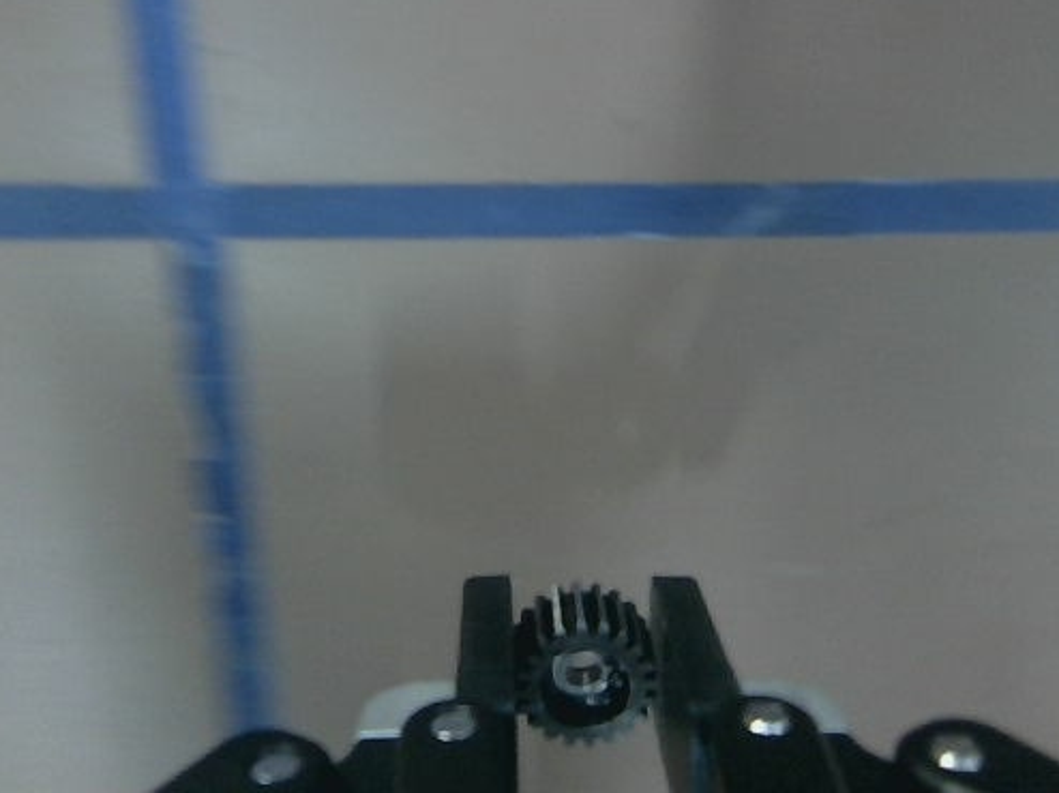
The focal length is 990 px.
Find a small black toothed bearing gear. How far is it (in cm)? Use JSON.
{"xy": [586, 659], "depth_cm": 13.9}
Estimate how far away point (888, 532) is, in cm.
21.5
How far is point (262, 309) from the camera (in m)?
0.195
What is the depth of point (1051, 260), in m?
0.201
